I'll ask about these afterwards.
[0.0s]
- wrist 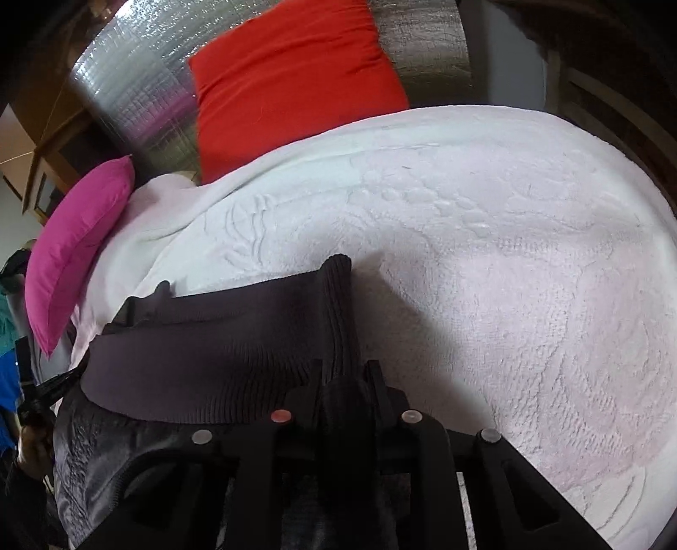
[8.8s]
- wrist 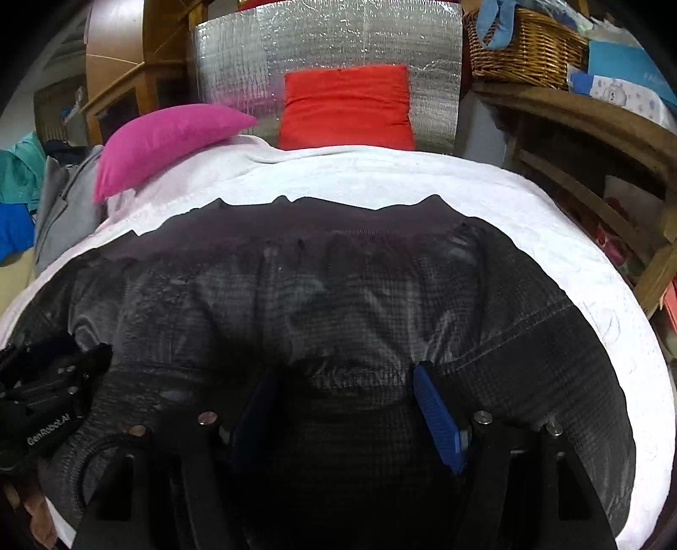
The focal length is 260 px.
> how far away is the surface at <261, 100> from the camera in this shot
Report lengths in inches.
28.0 in.
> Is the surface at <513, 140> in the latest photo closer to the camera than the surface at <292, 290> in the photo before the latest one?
Nope.
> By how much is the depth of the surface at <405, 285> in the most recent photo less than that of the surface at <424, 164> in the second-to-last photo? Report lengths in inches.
2.1 in.
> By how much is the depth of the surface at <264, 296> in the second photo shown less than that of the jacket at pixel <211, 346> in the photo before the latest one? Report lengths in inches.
0.9 in.
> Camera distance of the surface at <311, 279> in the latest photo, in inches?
5.6 in.
